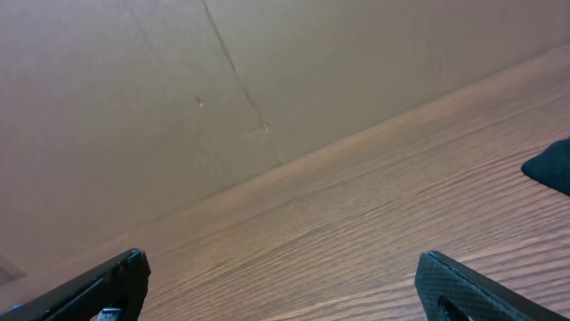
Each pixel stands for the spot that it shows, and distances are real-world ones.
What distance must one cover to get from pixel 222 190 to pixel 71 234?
43.4cm

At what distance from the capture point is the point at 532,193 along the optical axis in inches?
11.72

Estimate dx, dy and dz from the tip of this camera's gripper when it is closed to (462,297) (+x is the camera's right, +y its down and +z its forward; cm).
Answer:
(4.6, 0.0, -2.3)

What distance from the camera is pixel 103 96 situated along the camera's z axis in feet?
1.98

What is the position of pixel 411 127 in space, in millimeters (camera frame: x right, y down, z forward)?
(239, -58, 534)

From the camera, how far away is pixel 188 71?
585 mm

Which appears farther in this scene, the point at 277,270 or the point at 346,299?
the point at 277,270

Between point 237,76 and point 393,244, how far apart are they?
0.43 meters

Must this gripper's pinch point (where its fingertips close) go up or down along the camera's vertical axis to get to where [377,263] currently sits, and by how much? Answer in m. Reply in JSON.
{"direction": "down", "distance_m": 0.079}

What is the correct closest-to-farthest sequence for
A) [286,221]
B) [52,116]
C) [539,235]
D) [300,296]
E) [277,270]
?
[539,235] → [300,296] → [277,270] → [286,221] → [52,116]

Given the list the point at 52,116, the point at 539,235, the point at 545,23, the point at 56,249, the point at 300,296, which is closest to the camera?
the point at 539,235

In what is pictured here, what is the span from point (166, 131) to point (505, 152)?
60.5cm

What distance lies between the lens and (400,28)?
1.800 feet

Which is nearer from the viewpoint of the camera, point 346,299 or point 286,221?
point 346,299

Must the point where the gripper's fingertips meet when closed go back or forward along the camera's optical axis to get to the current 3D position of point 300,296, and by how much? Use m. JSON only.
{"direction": "forward", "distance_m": 0.229}

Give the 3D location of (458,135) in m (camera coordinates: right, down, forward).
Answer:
(0.272, -0.036, 0.443)

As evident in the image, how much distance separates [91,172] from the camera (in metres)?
0.68

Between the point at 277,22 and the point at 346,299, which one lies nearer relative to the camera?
the point at 346,299

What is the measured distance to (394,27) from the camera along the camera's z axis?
548 millimetres

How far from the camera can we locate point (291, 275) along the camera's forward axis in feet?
1.17

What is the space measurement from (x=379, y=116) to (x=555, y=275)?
1.400 ft

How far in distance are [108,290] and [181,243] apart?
524mm

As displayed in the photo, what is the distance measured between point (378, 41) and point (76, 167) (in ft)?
2.37

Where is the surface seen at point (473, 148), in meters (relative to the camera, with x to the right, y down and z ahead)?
(0.268, -0.015, 0.402)

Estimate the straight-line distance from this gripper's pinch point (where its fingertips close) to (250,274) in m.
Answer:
0.33

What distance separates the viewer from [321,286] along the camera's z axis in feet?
1.06

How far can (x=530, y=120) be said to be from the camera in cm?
39.6
